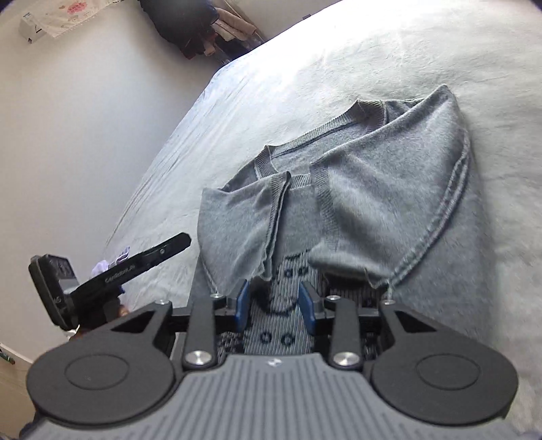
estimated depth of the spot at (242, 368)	0.055 m
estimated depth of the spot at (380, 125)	0.224 m
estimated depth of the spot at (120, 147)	1.448 m
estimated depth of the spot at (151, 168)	1.076 m
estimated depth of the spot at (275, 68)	0.634 m
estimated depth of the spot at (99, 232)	1.324 m
